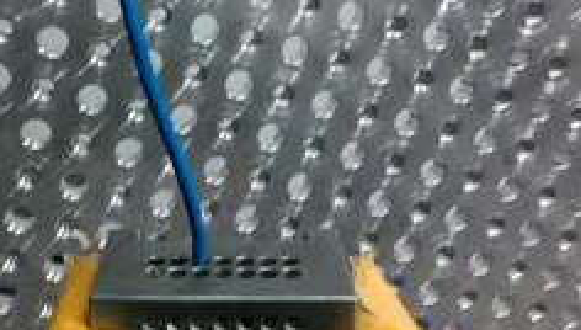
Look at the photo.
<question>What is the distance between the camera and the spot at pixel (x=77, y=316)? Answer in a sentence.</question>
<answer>The depth is 11.3 cm.</answer>
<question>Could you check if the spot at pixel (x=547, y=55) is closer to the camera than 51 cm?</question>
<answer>Yes</answer>
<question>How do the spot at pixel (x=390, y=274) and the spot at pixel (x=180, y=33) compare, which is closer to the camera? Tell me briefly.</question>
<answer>the spot at pixel (x=180, y=33)</answer>
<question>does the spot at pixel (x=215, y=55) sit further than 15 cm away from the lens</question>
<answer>Yes</answer>
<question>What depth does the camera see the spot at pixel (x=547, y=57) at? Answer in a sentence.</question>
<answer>The spot at pixel (x=547, y=57) sits about 24.9 cm away.</answer>
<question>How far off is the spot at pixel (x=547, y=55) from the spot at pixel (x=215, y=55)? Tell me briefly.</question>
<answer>10.7 cm or so.</answer>
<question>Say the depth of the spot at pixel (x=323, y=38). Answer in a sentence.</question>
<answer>The depth is 22.8 cm.</answer>
